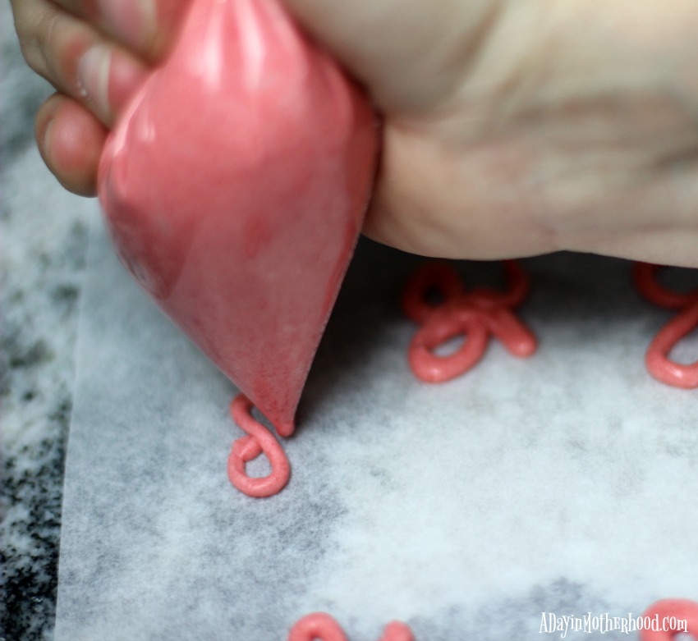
Q: camera to the icing loop at x=463, y=319 distance pls
A: 28.4 cm.
Q: camera to pixel x=534, y=277 distance pls
A: 29.2 cm.
Q: camera to pixel x=548, y=264 distance pls
A: 29.3 cm.
Q: camera to pixel x=85, y=91 distance pls
A: 24.9 cm.
Q: camera to pixel x=359, y=403 distance pls
A: 27.6 cm.
